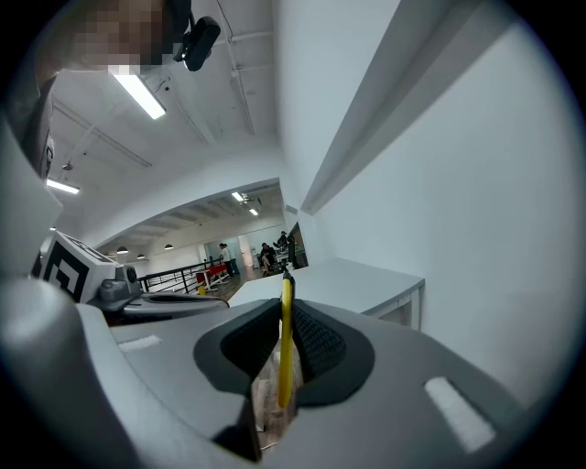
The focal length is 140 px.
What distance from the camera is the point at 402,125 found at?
1.110 feet

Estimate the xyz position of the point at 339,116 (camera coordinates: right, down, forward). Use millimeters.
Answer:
(188, -480, 459)

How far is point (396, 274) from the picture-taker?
1.914ft

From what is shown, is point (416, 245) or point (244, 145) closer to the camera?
point (416, 245)

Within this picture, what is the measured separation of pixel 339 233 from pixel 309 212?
36.82 inches

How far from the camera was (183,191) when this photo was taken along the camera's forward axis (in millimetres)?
2009

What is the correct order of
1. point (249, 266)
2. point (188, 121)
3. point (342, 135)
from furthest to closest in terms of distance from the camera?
point (249, 266)
point (188, 121)
point (342, 135)

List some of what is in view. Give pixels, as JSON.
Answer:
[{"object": "utility knife", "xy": [286, 353]}]

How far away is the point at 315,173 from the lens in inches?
38.60

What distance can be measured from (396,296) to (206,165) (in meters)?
2.867

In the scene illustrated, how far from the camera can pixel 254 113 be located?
1698mm

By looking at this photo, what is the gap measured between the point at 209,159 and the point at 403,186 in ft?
8.917

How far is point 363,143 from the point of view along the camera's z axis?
57.5 cm

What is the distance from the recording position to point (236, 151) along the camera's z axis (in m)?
2.093

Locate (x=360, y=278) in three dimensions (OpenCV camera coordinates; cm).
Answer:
(36.8, 25.3, 70.3)

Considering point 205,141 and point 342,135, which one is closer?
point 342,135

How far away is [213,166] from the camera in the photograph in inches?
80.80

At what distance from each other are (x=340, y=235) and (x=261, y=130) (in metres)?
2.252
